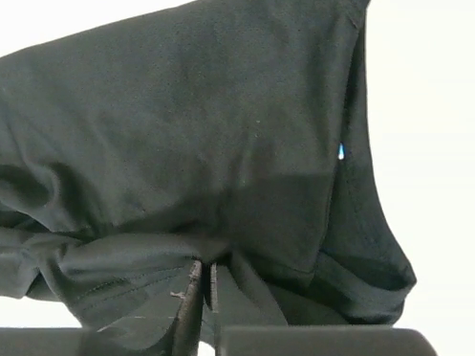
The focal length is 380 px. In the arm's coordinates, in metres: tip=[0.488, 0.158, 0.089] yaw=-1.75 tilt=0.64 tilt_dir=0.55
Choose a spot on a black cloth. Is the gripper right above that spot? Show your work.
Black cloth: pixel (111, 155)
Going straight down, the gripper lands at: (258, 214)
Error right in the picture ≈ -0.091 m
Error up in the picture ≈ 0.021 m
Picture right, in the arm's axes = (cos(yaw), sin(yaw)) = (cos(-1.75), sin(-1.75)) = (-0.178, -0.984)
Picture up, in the arm's axes = (-sin(yaw), cos(yaw)) = (0.984, -0.178)
Move = error right × picture right + error up × picture up = -0.091 × (-0.178, -0.984) + 0.021 × (0.984, -0.178) = (0.037, 0.086) m
New position = tip + move = (0.488, 0.158) + (0.037, 0.086) = (0.525, 0.244) m
Length of the move = √(0.037² + 0.086²) = 0.094 m
Lined up (within 0.02 m)? 0.094 ≥ 0.02, so no
